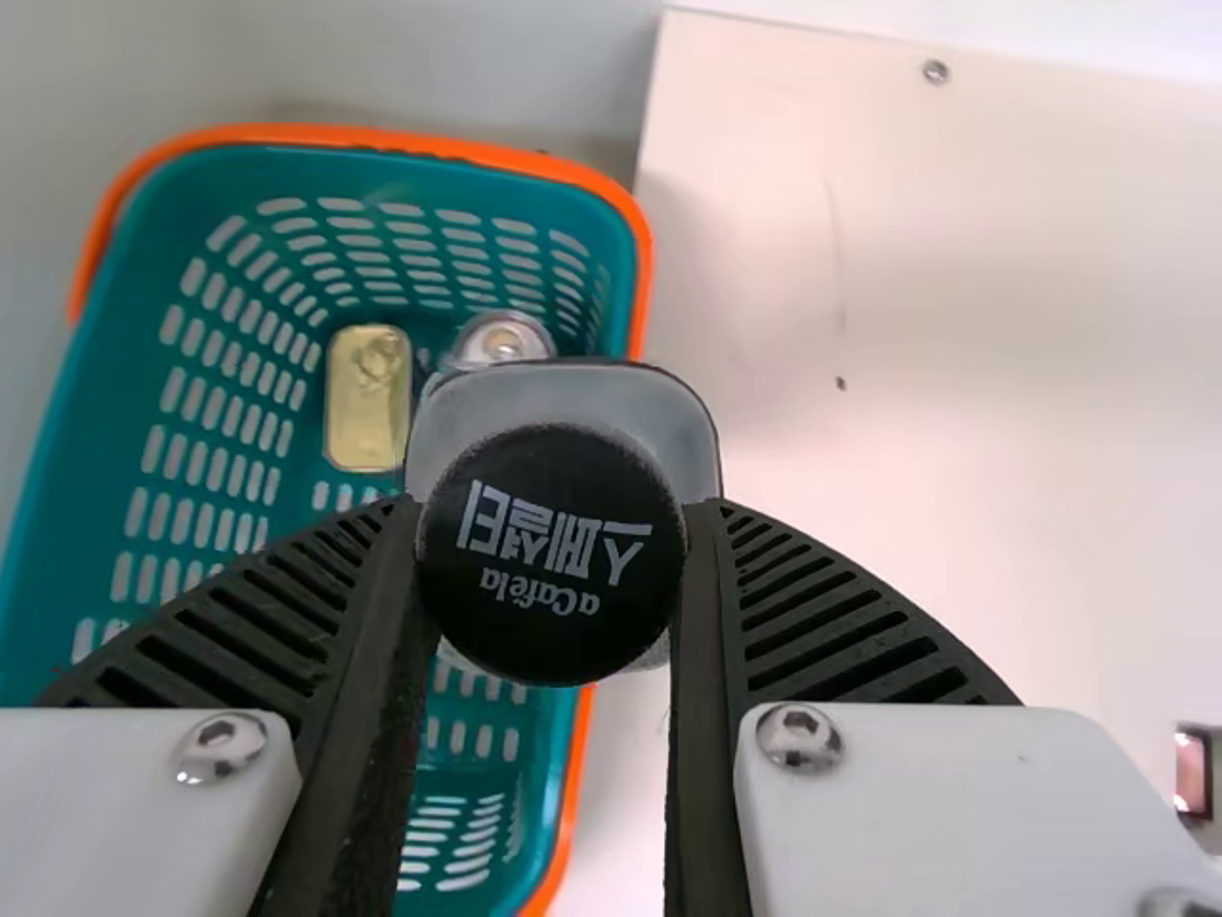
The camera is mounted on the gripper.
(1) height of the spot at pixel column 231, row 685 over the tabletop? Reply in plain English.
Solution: It's 307 mm up.
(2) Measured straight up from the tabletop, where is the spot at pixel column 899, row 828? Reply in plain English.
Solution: Its height is 329 mm.
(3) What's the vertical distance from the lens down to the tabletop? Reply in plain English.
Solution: It's 392 mm up.
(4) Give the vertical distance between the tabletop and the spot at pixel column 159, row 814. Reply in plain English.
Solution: It's 327 mm up.
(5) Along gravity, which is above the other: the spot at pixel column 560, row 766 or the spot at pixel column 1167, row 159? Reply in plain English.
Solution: The spot at pixel column 560, row 766 is higher.
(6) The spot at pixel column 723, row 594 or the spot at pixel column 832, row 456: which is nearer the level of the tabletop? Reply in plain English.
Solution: It's the spot at pixel column 832, row 456.
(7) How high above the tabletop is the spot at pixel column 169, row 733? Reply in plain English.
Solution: It's 321 mm up.
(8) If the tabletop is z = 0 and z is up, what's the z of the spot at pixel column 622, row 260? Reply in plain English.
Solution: It's 57 mm up.
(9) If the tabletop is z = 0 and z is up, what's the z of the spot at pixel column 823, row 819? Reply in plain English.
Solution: It's 328 mm up.
